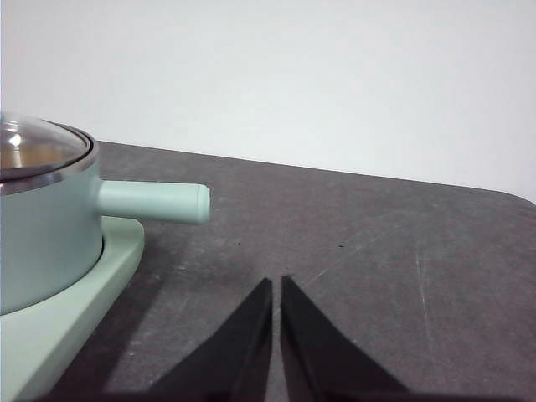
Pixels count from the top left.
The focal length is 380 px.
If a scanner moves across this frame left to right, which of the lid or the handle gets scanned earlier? The lid.
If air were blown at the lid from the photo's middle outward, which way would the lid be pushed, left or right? Left.
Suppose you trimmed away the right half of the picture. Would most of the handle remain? Yes.
